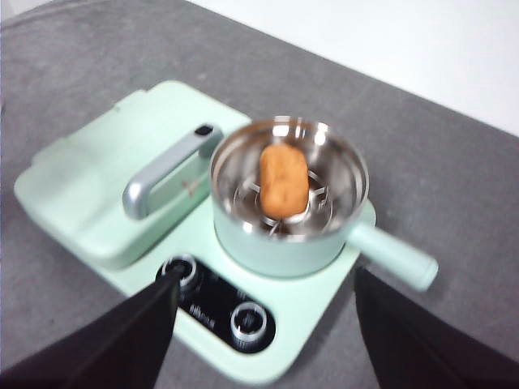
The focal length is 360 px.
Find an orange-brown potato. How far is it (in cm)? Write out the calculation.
Location: (284, 169)
Endpoints: (260, 181), (307, 181)
Span in pixels = 307 - 260 = 47 px
Physical span ~ 4.7 cm
Distance = focal length * physical span / span in pixels = 360 * 4.7 / 47 = 36.0 cm
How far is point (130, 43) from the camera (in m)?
0.729
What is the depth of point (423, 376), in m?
0.079
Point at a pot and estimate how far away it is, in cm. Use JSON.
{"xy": [294, 246], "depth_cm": 32.0}
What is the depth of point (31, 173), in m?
0.401
